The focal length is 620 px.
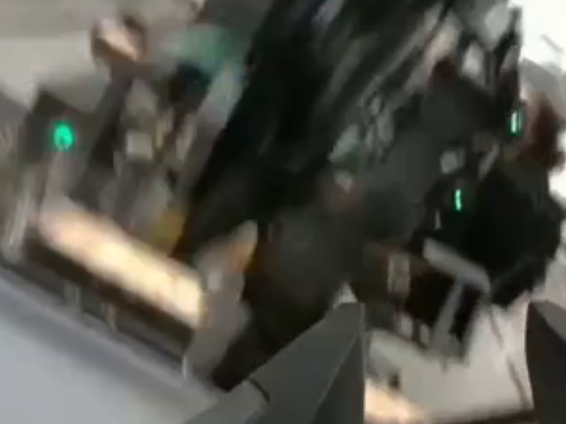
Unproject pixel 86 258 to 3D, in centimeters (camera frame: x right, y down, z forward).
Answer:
(-20.3, 5.0, 69.6)

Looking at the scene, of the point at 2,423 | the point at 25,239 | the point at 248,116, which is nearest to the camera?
the point at 248,116

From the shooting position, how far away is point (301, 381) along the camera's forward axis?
2.90 inches

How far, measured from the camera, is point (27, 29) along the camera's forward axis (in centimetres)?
399.3

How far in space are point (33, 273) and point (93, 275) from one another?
0.215 feet

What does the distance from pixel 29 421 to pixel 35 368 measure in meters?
0.058

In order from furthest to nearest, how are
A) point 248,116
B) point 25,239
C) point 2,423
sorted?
point 25,239 > point 2,423 > point 248,116

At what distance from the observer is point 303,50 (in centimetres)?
31.1

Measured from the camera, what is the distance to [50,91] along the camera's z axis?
211.0 cm

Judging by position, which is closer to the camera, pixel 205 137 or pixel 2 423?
pixel 205 137

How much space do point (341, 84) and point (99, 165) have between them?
1.845m

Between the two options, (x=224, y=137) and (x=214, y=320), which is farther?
(x=214, y=320)

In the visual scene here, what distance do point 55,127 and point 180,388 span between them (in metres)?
1.704

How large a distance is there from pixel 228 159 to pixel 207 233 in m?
0.040

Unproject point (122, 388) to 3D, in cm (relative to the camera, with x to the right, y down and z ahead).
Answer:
(-13.9, 15.7, 57.3)

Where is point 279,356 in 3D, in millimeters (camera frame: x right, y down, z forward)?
(0, 19, 82)

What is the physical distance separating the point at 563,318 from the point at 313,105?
0.245 metres

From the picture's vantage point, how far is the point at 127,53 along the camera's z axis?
159.7 cm

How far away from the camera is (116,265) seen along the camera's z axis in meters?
0.718

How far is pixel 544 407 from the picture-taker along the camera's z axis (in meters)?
0.089

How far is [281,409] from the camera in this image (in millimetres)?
67

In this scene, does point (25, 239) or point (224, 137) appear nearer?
point (224, 137)

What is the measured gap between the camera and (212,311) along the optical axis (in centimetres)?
71.9
